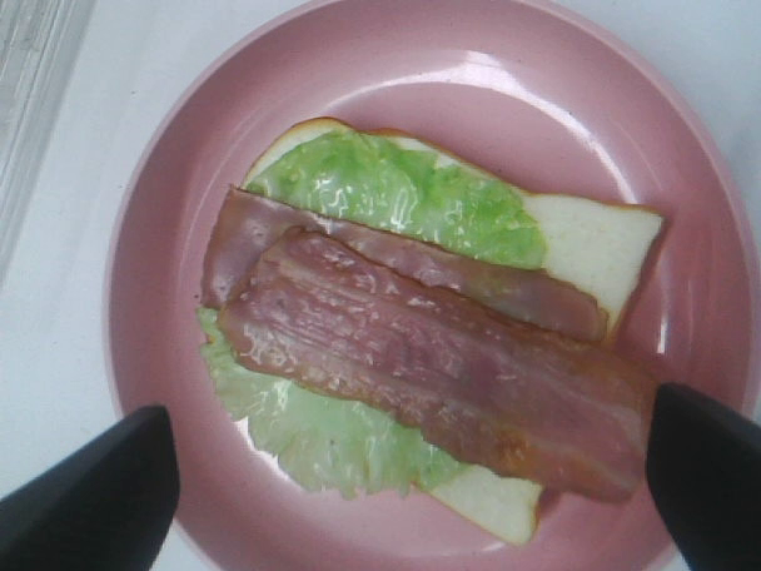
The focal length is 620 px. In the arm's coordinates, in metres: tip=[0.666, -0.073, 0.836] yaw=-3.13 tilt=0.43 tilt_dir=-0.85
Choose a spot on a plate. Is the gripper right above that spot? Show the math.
Plate: at (518, 87)
Where the gripper would land: (459, 374)
Offset right in the picture ≈ 0.013 m
Offset up in the picture ≈ 0.091 m
Picture right, in the arm's axes = (cos(yaw), sin(yaw)) = (cos(-3.13), sin(-3.13)) = (-1.000, -0.012)
Picture up, in the arm's axes = (-sin(yaw), cos(yaw)) = (0.012, -1.000)
Move = offset right × picture right + offset up × picture up = 0.013 × (-1.000, -0.012) + 0.091 × (0.012, -1.000) = (-0.012, -0.091) m
Goal = tip + move = (0.666, -0.073) + (-0.012, -0.091) = (0.654, -0.164) m
Distance to move = √((-0.012)² + (-0.091)²) = 0.092 m
Lined up (within 0.02 m)? 0.092 ≥ 0.02, so no
